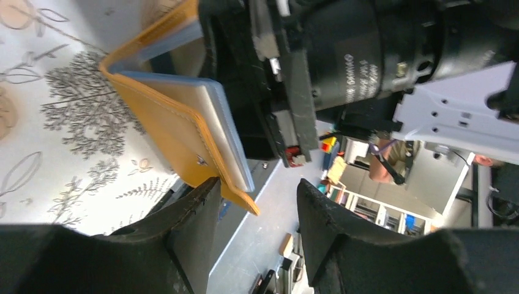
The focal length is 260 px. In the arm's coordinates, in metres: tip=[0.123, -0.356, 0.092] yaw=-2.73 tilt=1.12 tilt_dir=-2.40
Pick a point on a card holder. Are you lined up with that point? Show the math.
Card holder: pixel (155, 94)
Spot straight below the gripper: (246, 179)
Error right in the picture ≈ -0.022 m
Error up in the picture ≈ 0.052 m
Picture right, in the arm's axes = (cos(yaw), sin(yaw)) = (cos(-2.73), sin(-2.73)) = (-0.916, -0.400)
Picture up, in the arm's axes = (-sin(yaw), cos(yaw)) = (0.400, -0.916)
Move = error right × picture right + error up × picture up = -0.022 × (-0.916, -0.400) + 0.052 × (0.400, -0.916) = (0.041, -0.039) m
Goal = tip + move = (0.123, -0.356) + (0.041, -0.039) = (0.164, -0.395) m
Distance to move = √(0.041² + (-0.039)²) = 0.057 m
Lined up (within 0.02 m)? 0.057 ≥ 0.02, so no
